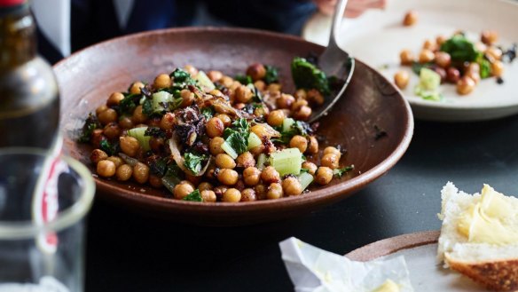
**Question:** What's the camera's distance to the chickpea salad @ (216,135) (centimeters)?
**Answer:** Close to 60.4 cm.

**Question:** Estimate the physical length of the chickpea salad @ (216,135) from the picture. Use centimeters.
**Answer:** Around 16.1 cm long.

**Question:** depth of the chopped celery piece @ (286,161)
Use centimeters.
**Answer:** Looks like 60.5 cm.

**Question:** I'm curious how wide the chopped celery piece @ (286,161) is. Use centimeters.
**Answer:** 1.9 cm or so.

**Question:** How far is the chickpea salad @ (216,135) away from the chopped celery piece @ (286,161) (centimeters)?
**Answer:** Roughly 4.5 cm in a straight line.

